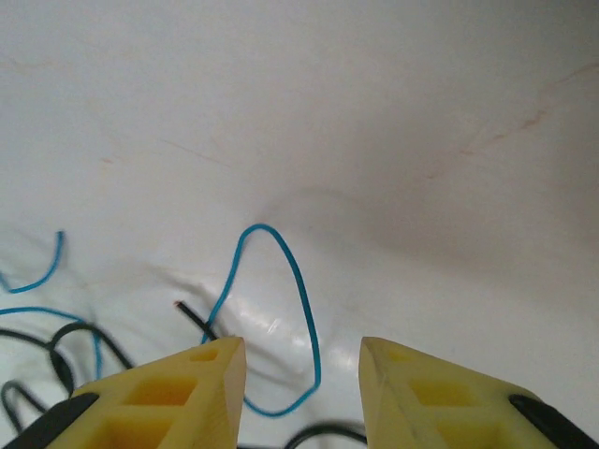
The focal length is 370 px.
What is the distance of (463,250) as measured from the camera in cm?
11.2

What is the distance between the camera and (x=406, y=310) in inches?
4.76

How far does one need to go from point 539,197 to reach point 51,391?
216 millimetres

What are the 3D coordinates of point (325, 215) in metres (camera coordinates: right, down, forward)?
(0.009, -0.003, 0.121)

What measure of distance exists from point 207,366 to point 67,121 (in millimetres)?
115

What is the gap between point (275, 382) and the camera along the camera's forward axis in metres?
0.140

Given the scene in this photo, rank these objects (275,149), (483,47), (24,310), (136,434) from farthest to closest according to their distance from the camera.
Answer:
(24,310) → (275,149) → (483,47) → (136,434)

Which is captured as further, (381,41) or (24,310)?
(24,310)

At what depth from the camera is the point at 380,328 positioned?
0.409ft

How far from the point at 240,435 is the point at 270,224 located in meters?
0.091

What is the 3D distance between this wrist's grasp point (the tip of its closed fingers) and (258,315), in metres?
0.044

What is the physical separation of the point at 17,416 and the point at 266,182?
0.179m

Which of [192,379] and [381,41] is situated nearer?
[192,379]

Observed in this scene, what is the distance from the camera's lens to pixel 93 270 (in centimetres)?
15.0

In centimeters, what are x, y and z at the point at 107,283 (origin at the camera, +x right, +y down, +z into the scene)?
(-7.8, 2.4, 15.0)

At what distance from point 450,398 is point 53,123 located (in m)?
0.159

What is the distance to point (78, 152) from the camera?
0.140m

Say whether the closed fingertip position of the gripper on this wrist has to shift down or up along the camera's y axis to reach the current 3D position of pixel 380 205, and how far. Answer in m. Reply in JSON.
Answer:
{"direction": "up", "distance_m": 0.040}

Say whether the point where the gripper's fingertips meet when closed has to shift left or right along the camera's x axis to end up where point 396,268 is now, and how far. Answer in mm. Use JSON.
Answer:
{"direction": "right", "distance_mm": 31}

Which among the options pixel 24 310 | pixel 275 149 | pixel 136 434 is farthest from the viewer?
pixel 24 310

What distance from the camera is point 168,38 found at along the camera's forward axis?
0.121m

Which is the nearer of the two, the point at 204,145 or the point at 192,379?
the point at 192,379

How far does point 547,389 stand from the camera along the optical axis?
115 millimetres

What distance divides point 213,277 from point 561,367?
0.118 meters

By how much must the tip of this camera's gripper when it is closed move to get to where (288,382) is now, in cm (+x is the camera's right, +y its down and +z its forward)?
(-0.5, 2.6, 4.4)

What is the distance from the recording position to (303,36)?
110mm

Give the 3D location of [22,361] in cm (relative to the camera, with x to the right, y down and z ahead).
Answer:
(-13.0, 6.5, 17.3)
